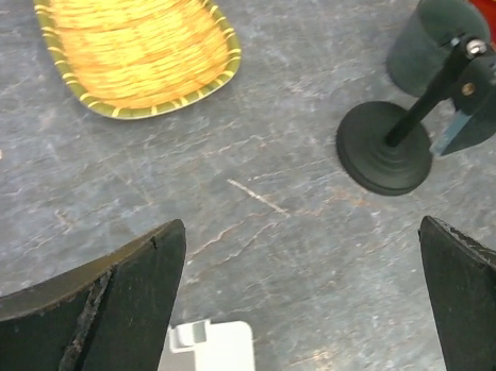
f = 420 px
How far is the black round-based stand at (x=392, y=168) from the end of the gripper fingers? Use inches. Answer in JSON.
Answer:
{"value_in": 12.0}
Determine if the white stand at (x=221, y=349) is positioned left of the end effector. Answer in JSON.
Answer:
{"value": true}
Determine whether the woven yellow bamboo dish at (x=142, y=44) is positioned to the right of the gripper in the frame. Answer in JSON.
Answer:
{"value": false}
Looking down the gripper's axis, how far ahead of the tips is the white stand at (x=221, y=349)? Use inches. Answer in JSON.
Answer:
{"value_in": 1.1}
